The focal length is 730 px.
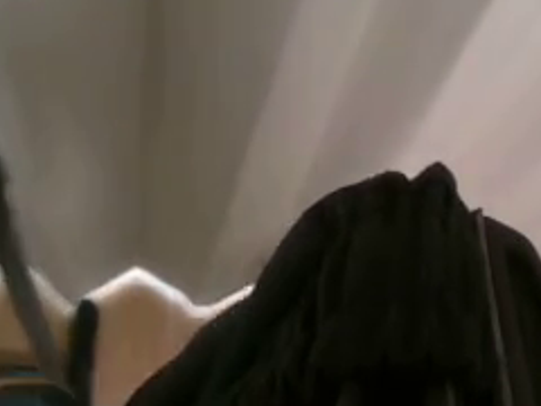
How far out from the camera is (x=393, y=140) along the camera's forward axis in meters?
0.800

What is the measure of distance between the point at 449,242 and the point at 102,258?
111.4 centimetres

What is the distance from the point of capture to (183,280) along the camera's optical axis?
123.7 centimetres

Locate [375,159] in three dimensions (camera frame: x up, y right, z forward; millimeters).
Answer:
(50, 123, 848)

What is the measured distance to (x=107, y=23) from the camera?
74.3 centimetres

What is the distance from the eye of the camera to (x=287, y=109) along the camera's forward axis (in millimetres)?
770

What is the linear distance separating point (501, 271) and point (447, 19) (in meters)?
0.569

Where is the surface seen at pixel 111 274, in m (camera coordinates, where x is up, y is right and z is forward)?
(-0.119, -0.254, 1.262)

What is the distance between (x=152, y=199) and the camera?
3.475ft

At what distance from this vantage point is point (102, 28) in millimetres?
743

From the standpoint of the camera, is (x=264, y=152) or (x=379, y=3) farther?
(x=264, y=152)

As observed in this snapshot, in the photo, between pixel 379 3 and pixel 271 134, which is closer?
pixel 379 3

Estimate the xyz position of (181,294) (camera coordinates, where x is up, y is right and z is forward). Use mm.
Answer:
(-159, -147, 1296)

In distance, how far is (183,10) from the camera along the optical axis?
70.0 centimetres

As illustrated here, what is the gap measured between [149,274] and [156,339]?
0.113 metres

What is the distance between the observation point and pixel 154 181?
100.9 cm

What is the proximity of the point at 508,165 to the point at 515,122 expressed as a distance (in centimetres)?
10.4

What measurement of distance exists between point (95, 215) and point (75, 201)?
7.0 centimetres

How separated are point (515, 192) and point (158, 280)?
63.8cm

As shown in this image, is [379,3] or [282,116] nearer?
[379,3]

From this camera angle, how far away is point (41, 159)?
85.3 cm
